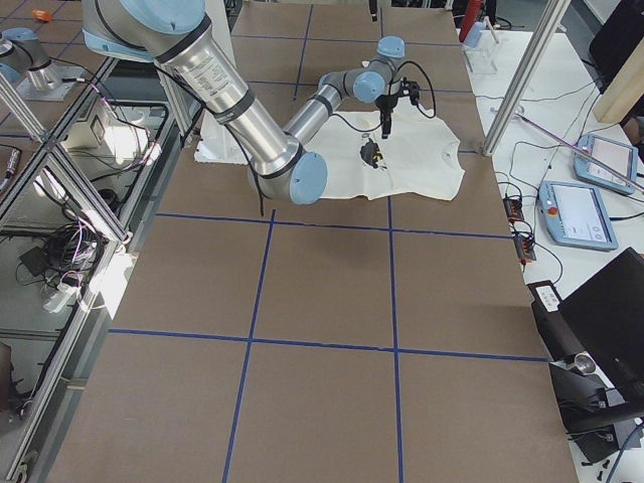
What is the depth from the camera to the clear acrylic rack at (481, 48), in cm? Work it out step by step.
Physical size: about 23.7 cm
Opposite edges: (481, 25), (481, 72)
Size in pixels = 72 - 25 = 47 px
Focal length: about 370 px
Depth = focal length * physical size / size in pixels = 370 * 23.7 / 47 = 186.6 cm
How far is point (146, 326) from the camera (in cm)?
104.0
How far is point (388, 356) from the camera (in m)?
0.99
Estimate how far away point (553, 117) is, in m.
1.75
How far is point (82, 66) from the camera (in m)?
1.79
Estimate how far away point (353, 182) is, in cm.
135.1
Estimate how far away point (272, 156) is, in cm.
77.5
